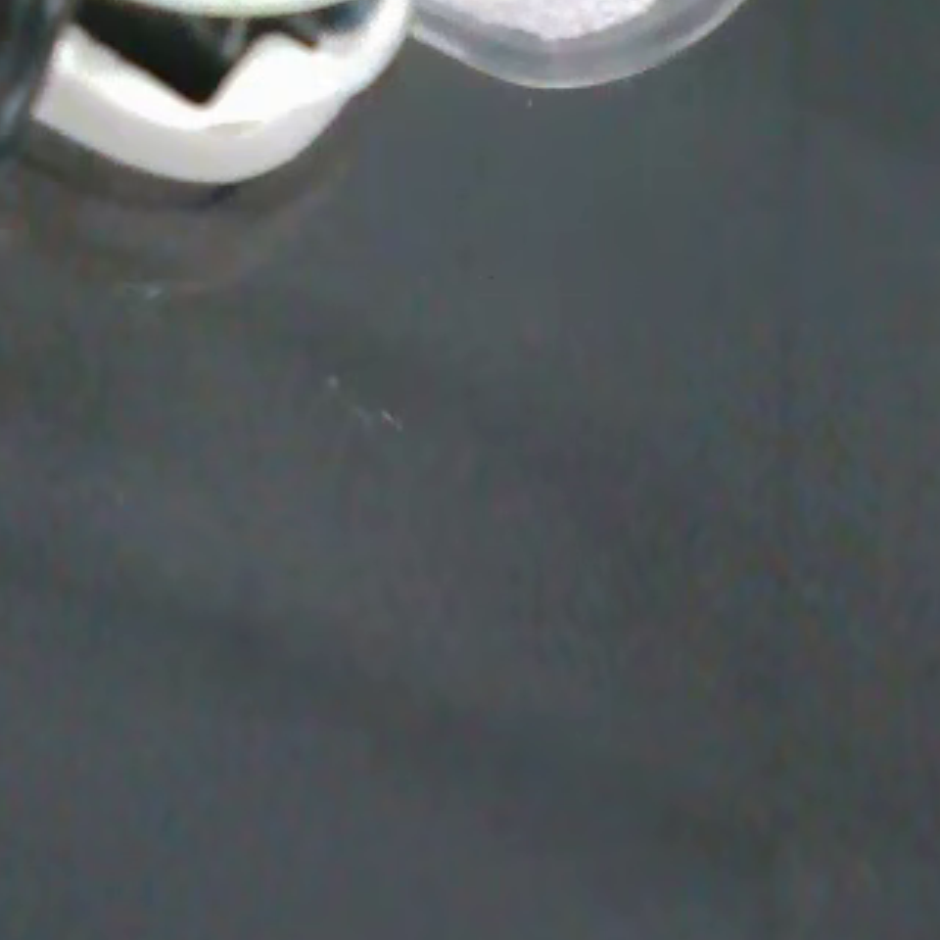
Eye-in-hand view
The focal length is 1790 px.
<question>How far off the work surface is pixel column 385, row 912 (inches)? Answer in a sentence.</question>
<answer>Relative to the work surface, the height of pixel column 385, row 912 is 0.0 inches.</answer>
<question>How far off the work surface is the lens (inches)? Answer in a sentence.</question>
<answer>The camera is 11.5 inches above the work surface.</answer>
